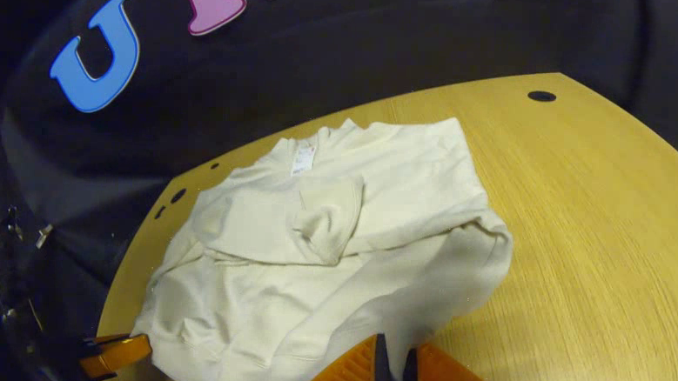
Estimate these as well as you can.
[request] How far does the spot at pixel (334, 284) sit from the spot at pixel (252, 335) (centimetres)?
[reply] 10.0 cm
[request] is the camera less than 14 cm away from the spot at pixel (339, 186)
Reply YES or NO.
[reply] NO
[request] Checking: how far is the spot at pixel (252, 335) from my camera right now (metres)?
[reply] 0.222 m
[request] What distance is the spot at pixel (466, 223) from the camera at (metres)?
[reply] 0.230 m
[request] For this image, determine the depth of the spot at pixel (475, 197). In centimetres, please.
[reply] 25.4 cm
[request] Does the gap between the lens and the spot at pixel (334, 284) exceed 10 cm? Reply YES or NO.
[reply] YES
